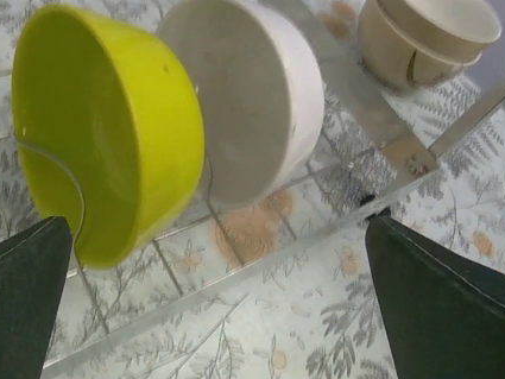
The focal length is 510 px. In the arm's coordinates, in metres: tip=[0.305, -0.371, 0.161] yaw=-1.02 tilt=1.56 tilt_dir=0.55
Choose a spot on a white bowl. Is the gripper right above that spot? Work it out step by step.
White bowl: at (241, 48)
Spot straight below the gripper: (115, 368)
Gap right in the picture ≈ 0.017 m
Gap up in the picture ≈ 0.112 m
Picture right, in the arm's axes = (cos(yaw), sin(yaw)) = (cos(-1.02), sin(-1.02)) = (0.523, -0.852)
Picture up, in the arm's axes = (-sin(yaw), cos(yaw)) = (0.852, 0.523)
Move = gap right × picture right + gap up × picture up = 0.017 × (0.523, -0.852) + 0.112 × (0.852, 0.523) = (0.104, 0.044) m
Target = tip + move = (0.305, -0.371) + (0.104, 0.044) = (0.409, -0.327) m
Distance to move = √(0.104² + 0.044²) = 0.113 m
Lined up (within 0.02 m)? 0.113 ≥ 0.02, so no
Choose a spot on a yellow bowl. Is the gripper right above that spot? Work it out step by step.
Yellow bowl: at (105, 99)
Spot straight below the gripper: (115, 368)
Gap right in the picture ≈ -0.037 m
Gap up in the picture ≈ 0.100 m
Picture right, in the arm's axes = (cos(yaw), sin(yaw)) = (cos(-1.02), sin(-1.02)) = (0.523, -0.852)
Picture up, in the arm's axes = (-sin(yaw), cos(yaw)) = (0.852, 0.523)
Move = gap right × picture right + gap up × picture up = -0.037 × (0.523, -0.852) + 0.100 × (0.852, 0.523) = (0.066, 0.084) m
Target = tip + move = (0.305, -0.371) + (0.066, 0.084) = (0.371, -0.287) m
Distance to move = √(0.066² + 0.084²) = 0.107 m
Lined up (within 0.02 m)? 0.107 ≥ 0.02, so no
